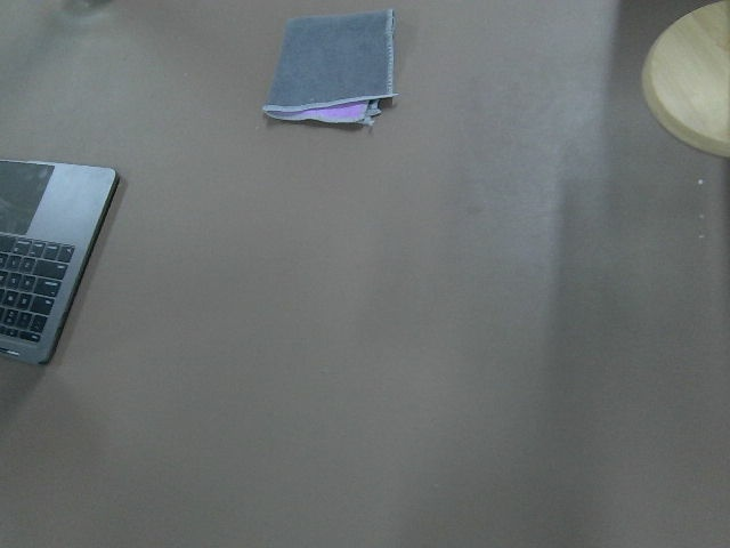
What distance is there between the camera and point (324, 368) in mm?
441

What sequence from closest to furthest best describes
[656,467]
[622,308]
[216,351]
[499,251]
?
[656,467]
[622,308]
[499,251]
[216,351]

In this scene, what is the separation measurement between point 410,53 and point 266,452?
39.8 centimetres

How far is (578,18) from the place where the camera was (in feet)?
1.61

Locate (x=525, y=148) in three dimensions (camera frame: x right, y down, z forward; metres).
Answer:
(0.139, -0.108, 0.461)

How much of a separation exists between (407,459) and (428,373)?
66 millimetres

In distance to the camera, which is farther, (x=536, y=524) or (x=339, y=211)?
(x=339, y=211)

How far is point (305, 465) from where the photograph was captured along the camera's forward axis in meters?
0.42

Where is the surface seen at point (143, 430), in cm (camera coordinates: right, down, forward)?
(-19.7, 14.0, 46.4)

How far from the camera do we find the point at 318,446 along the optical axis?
1.382ft

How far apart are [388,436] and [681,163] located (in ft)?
1.05

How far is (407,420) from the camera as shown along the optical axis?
41.1 centimetres

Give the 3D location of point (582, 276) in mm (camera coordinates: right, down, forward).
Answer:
(169, 4, 413)

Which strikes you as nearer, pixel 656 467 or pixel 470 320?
pixel 656 467

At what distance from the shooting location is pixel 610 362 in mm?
388

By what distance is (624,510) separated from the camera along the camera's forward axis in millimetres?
356

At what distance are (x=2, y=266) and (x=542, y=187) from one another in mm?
548

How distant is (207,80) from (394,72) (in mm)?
213

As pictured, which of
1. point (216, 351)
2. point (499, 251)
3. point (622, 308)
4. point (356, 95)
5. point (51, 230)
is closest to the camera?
point (622, 308)

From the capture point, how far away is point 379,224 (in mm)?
472

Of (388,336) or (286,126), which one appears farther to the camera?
(286,126)

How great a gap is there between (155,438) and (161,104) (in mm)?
360

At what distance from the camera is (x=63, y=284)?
52.8 centimetres
